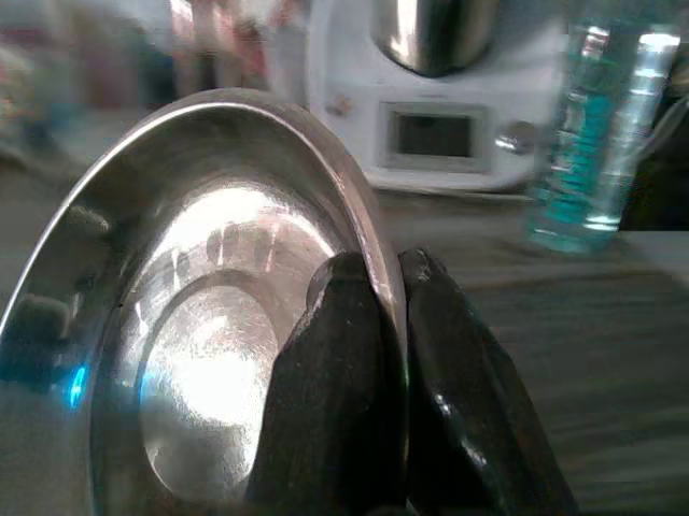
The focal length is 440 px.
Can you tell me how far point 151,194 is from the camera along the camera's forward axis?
160 millimetres

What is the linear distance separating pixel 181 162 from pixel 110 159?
2.2cm

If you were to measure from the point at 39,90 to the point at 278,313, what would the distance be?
51.4 centimetres

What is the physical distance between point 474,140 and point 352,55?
16.8cm

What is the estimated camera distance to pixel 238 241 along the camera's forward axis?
0.491ft

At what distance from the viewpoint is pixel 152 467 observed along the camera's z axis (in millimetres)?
149

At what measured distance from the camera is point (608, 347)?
0.817 ft

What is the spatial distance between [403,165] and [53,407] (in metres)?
0.371

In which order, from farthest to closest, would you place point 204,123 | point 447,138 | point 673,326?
point 447,138 → point 673,326 → point 204,123

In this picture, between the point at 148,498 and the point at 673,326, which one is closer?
the point at 148,498

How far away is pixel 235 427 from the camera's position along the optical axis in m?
0.131

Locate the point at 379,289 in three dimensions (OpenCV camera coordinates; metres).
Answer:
(0.006, 0.006, 0.076)

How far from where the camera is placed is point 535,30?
47.6 cm

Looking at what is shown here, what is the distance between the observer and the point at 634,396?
0.703ft

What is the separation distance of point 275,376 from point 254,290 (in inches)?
3.15

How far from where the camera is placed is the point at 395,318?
0.072 m

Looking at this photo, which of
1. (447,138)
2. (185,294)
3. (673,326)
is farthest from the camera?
(447,138)

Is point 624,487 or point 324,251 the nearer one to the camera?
point 324,251

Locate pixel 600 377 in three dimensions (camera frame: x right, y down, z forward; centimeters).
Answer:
(13.4, 6.5, 22.6)

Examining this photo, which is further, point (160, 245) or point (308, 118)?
point (160, 245)

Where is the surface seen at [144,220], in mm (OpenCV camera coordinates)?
(-76, -12, 166)

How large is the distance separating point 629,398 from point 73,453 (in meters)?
0.244

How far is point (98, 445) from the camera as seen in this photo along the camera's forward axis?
0.159m
